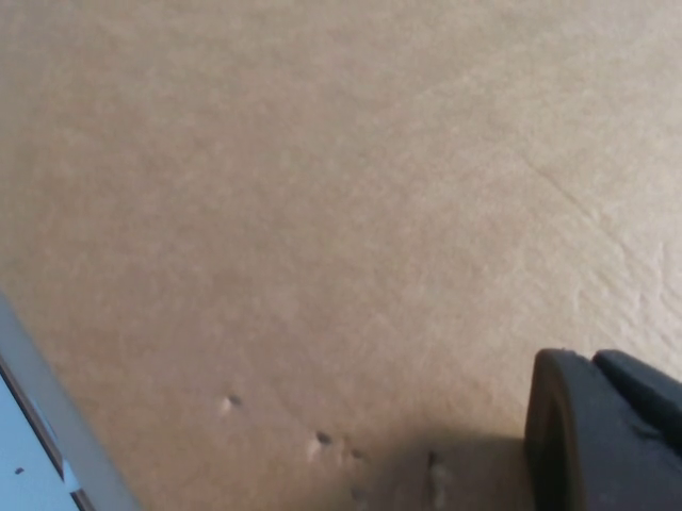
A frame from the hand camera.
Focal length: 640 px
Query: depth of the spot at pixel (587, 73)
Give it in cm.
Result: 17.5
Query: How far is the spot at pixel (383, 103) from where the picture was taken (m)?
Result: 0.155
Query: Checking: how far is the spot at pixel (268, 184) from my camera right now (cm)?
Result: 13.6
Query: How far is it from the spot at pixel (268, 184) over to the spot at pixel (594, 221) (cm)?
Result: 7.4
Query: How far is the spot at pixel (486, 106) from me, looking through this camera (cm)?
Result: 16.1
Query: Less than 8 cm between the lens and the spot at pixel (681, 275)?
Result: nope
